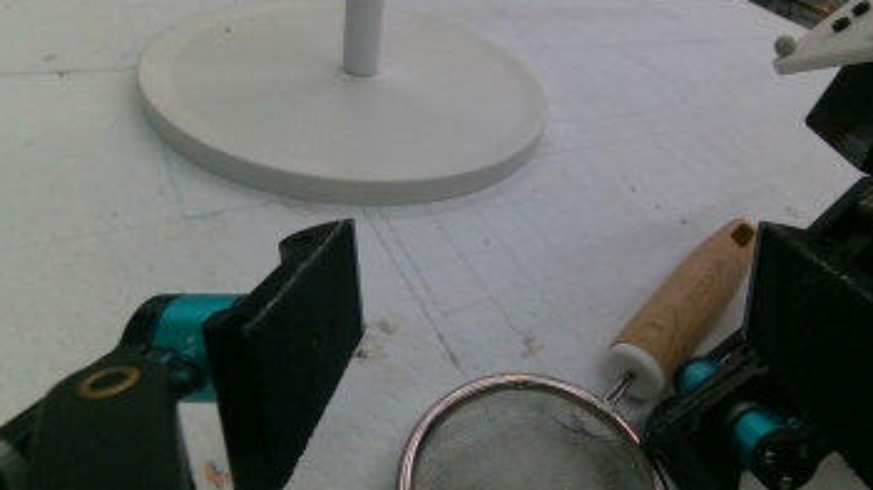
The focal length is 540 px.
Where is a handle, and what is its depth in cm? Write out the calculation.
Pixel: (657, 342)
Edges: (663, 287), (712, 325)
Size in the image = √((712 − 663)² + (325 − 287)²) = 62 px
Physical size ≈ 2.2 cm
Distance from the camera = focal length × physical size ÷ size in the image = 540 × 2.2 ÷ 62 = 19.2 cm
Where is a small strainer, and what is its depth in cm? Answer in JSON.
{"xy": [526, 458], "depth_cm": 15.6}
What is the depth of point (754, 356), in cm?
15.2
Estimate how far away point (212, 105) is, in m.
0.244
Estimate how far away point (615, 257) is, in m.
0.236
